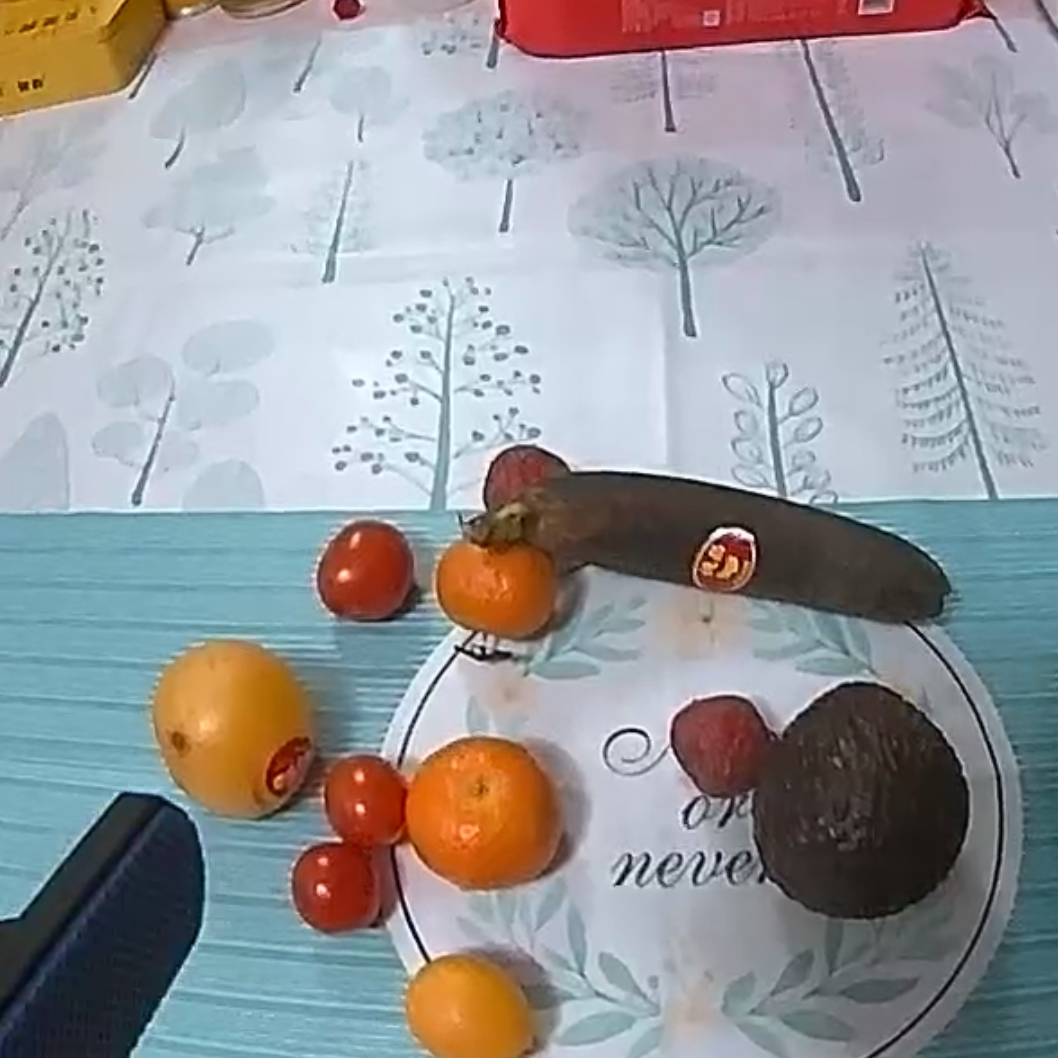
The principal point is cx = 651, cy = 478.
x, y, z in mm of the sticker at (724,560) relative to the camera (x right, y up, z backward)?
(23, -22, -360)
